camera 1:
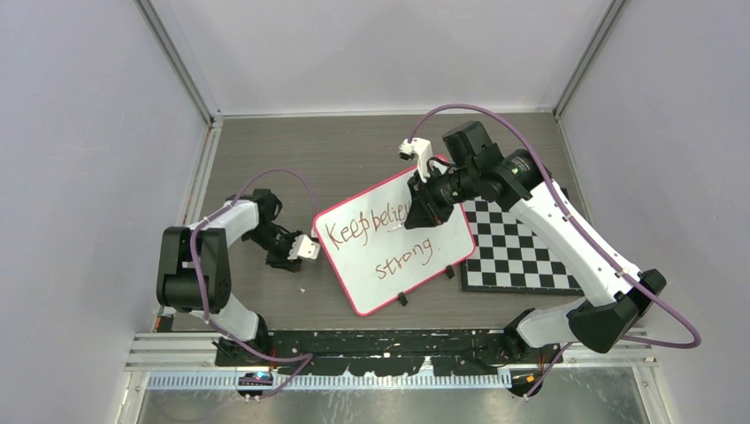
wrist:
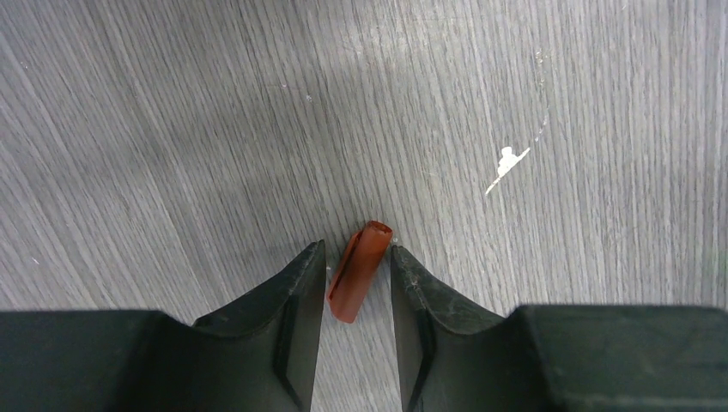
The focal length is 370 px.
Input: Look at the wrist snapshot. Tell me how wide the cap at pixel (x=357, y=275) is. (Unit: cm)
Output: ~1.5 centimetres
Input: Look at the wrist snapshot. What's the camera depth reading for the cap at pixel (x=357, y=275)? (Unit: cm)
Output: ~14.8 centimetres
